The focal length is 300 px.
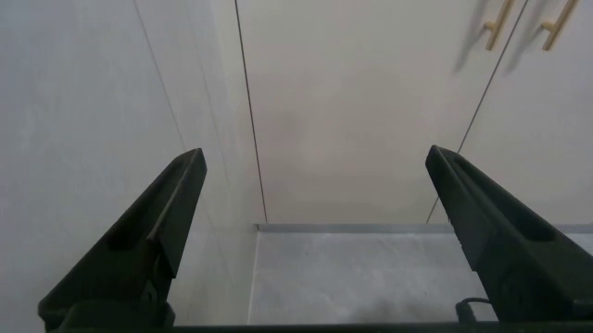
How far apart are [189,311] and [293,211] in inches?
16.44

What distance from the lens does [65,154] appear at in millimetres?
154

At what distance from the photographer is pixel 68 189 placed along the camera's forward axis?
0.515 feet

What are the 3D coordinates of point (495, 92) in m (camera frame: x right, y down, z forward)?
(0.337, -0.132, 0.503)

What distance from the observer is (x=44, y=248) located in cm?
14.3

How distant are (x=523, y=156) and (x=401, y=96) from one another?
12.60 inches

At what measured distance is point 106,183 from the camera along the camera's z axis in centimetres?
18.7

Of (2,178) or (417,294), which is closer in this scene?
(2,178)

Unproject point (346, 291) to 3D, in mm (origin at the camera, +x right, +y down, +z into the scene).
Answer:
(128, 303, 745)

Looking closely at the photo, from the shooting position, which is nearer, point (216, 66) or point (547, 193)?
point (216, 66)

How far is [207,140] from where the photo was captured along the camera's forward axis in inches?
15.02

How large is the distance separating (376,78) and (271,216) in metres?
0.421

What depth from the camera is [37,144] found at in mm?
138

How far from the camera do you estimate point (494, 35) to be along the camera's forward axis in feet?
1.395

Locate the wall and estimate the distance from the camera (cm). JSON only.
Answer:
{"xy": [75, 110], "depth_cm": 16.1}

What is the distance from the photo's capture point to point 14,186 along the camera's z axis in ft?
0.417

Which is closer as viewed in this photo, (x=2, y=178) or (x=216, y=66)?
(x=2, y=178)

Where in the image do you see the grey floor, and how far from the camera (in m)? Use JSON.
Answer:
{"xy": [372, 277], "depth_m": 0.771}

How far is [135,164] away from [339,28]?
33.9 centimetres
